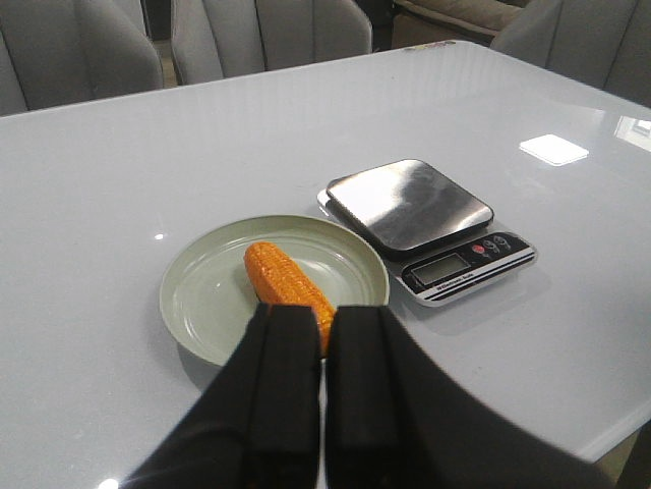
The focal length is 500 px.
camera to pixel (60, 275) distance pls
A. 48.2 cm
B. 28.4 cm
A
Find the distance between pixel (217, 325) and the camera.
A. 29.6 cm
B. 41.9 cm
B
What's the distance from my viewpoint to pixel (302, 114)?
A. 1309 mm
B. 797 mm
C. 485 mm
B
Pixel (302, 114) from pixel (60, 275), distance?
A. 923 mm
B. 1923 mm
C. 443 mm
C
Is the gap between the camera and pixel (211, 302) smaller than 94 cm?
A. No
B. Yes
B
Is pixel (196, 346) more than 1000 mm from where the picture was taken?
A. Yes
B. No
B
